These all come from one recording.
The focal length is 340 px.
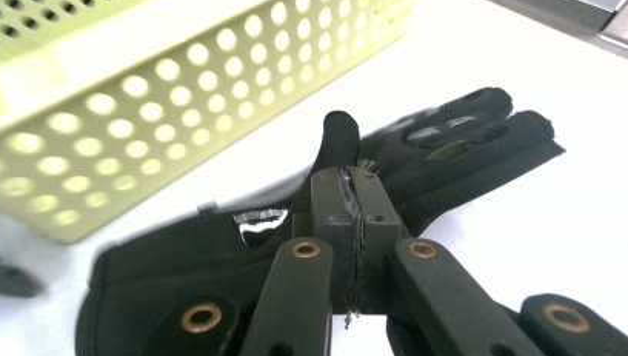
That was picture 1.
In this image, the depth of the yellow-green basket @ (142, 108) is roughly 0.149 m.
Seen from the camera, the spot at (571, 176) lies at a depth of 0.186 m.
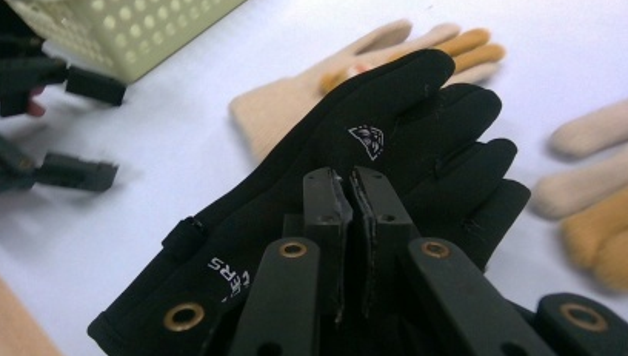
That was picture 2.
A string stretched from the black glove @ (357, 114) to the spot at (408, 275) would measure 0.069 m.
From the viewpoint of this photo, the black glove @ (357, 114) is 0.122 m away.
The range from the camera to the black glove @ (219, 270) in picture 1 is 0.162 m.
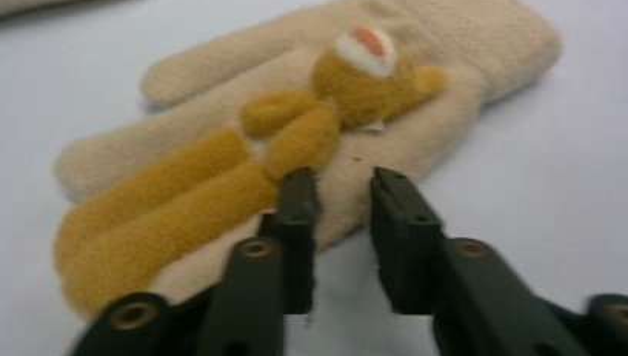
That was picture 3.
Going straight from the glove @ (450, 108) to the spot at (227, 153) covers 0.080 m.
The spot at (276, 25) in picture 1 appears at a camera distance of 0.168 m.
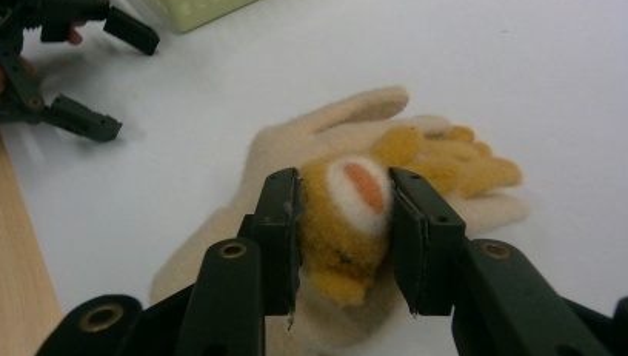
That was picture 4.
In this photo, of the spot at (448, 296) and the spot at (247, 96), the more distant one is the spot at (247, 96).
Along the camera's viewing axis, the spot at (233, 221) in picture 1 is 0.178 m out.
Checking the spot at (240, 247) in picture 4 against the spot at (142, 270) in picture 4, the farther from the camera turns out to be the spot at (142, 270) in picture 4.
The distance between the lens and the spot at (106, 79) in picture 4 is 0.276 m.
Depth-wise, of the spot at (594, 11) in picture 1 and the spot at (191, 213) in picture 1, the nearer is the spot at (191, 213) in picture 1.
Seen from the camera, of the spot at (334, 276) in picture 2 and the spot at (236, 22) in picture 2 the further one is the spot at (236, 22) in picture 2.
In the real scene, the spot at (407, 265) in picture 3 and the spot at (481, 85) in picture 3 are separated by 0.088 m, point to point.
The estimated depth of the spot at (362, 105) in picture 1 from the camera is 0.220 m.
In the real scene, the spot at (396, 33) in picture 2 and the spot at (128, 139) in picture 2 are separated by 0.227 m, point to point.
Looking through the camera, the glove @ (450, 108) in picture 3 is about 0.120 m away.
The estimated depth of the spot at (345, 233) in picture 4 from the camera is 0.092 m.
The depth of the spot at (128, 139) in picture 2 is 0.260 m.
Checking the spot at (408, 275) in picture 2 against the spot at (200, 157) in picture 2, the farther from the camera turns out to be the spot at (200, 157) in picture 2.
